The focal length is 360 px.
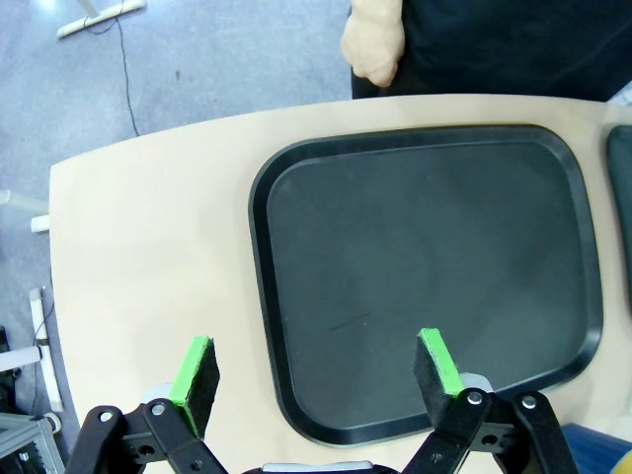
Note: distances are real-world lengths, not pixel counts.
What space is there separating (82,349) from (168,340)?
0.320ft

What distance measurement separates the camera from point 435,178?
0.307 meters

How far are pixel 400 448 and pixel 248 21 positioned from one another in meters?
1.486

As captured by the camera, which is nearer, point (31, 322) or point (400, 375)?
point (400, 375)

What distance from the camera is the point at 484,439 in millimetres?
89

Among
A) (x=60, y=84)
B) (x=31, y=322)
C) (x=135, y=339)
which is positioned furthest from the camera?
(x=60, y=84)

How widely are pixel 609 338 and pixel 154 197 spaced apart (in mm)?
509

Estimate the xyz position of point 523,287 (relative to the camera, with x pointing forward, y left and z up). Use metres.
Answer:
(0.300, -0.199, -0.043)

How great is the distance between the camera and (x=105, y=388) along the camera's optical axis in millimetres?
281

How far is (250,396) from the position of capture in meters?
0.287

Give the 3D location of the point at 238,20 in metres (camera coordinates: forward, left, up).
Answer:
(1.238, 0.313, 0.907)

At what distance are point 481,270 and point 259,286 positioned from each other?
0.196m

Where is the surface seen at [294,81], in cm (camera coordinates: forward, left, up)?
(120.7, 7.5, 58.5)

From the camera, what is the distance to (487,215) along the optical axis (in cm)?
30.5

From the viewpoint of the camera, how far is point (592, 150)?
1.055 ft

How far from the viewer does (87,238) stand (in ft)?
0.963

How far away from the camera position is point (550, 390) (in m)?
0.294

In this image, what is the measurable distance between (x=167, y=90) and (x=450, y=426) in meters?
1.412

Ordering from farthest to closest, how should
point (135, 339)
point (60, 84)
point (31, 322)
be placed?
point (60, 84) → point (31, 322) → point (135, 339)

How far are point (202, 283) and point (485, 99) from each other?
32.9 centimetres

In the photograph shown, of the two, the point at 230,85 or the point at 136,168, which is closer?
the point at 136,168

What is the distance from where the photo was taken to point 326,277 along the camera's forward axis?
29.5 cm

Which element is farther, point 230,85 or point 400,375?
point 230,85
